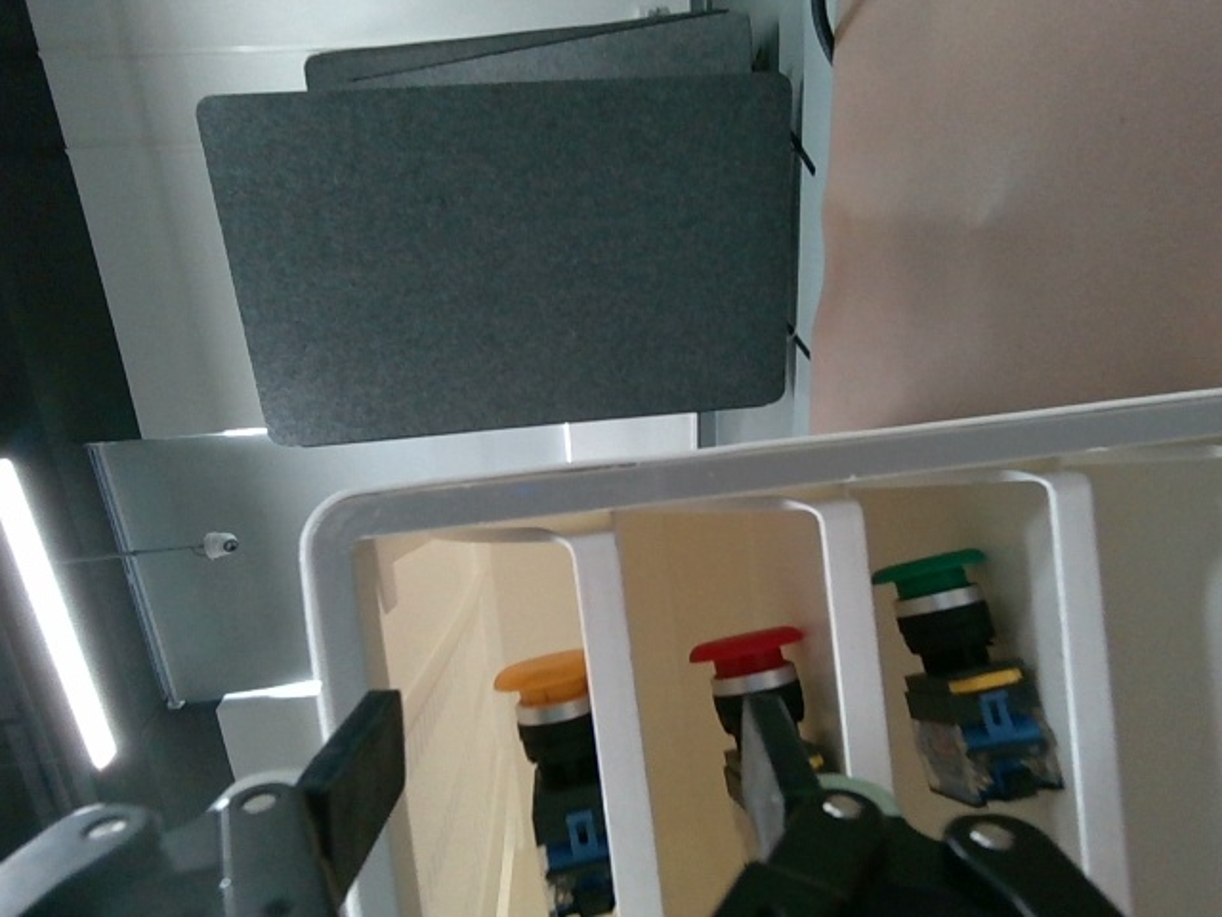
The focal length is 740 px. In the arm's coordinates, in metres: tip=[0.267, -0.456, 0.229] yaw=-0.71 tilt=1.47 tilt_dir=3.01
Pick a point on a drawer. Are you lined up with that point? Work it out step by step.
Drawer: pixel (461, 518)
Going straight down, the gripper lands: right of the picture
Error right in the picture ≈ -0.048 m
Error up in the picture ≈ 0.028 m
Picture right, in the arm's axes = (cos(yaw), sin(yaw)) = (cos(-0.71), sin(-0.71)) = (0.758, -0.652)
Picture up, in the arm's axes = (-sin(yaw), cos(yaw)) = (0.652, 0.758)
Move = error right × picture right + error up × picture up = -0.048 × (0.758, -0.652) + 0.028 × (0.652, 0.758) = (-0.018, 0.053) m
New position = tip + move = (0.267, -0.456) + (-0.018, 0.053) = (0.249, -0.403) m
Length of the move = √((-0.018)² + 0.053²) = 0.056 m
Lined up (within 0.02 m)? 0.056 ≥ 0.02, so no
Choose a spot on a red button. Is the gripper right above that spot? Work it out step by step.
Red button: pixel (749, 669)
Going straight down, the gripper lands: right of the picture
Error right in the picture ≈ -0.051 m
Error up in the picture ≈ -0.050 m
Picture right, in the arm's axes = (cos(yaw), sin(yaw)) = (cos(-0.71), sin(-0.71)) = (0.758, -0.652)
Picture up, in the arm's axes = (-sin(yaw), cos(yaw)) = (0.652, 0.758)
Move = error right × picture right + error up × picture up = -0.051 × (0.758, -0.652) + (-0.050) × (0.652, 0.758) = (-0.071, -0.005) m
New position = tip + move = (0.267, -0.456) + (-0.071, -0.005) = (0.196, -0.461) m
Length of the move = √((-0.071)² + (-0.005)²) = 0.071 m
Lined up (within 0.02 m)? 0.071 ≥ 0.02, so no
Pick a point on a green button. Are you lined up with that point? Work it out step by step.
Green button: pixel (936, 633)
Going straight down, the gripper lands: right of the picture
Error right in the picture ≈ -0.052 m
Error up in the picture ≈ -0.046 m
Picture right, in the arm's axes = (cos(yaw), sin(yaw)) = (cos(-0.71), sin(-0.71)) = (0.758, -0.652)
Picture up, in the arm's axes = (-sin(yaw), cos(yaw)) = (0.652, 0.758)
Move = error right × picture right + error up × picture up = -0.052 × (0.758, -0.652) + (-0.046) × (0.652, 0.758) = (-0.069, -0.001) m
New position = tip + move = (0.267, -0.456) + (-0.069, -0.001) = (0.198, -0.457) m
Length of the move = √((-0.069)² + (-0.001)²) = 0.069 m
Lined up (within 0.02 m)? 0.069 ≥ 0.02, so no
